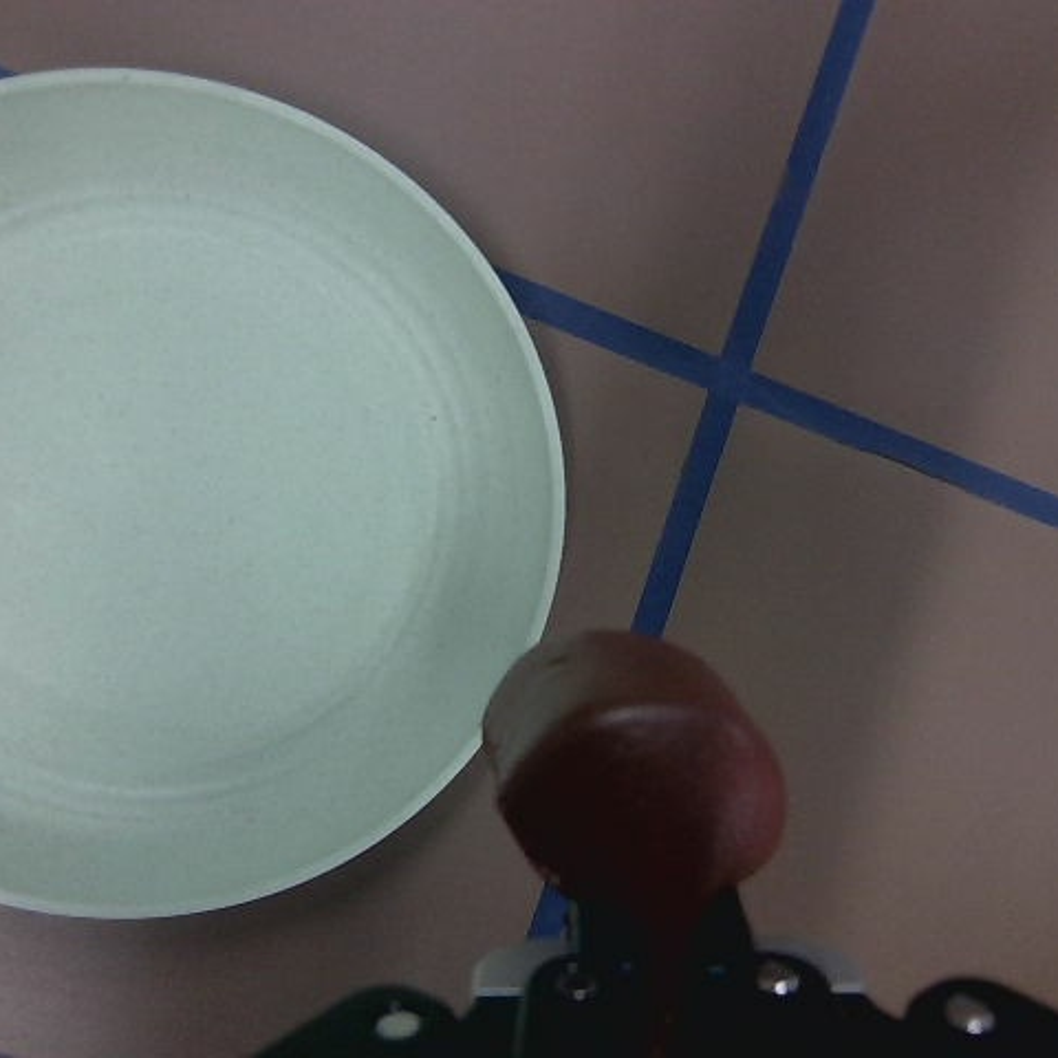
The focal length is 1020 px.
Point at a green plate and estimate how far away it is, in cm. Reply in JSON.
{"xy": [164, 483], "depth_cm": 26.0}
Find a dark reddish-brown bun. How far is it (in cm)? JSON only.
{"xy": [631, 785], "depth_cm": 13.8}
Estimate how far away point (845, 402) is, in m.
0.306
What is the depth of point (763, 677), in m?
0.307
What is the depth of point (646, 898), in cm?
14.0
